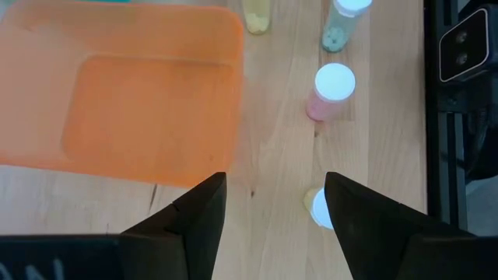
**Question:** Is there more horizontal room between the orange bin located at column 121, row 71 and the right edge of the photo than between it and the left edge?
**Answer:** Yes.

**Question:** As the wrist camera sees it, which direction, right or left, brings the gripper toward contact with the pink bottle located at column 334, row 78?
**Answer:** Right.

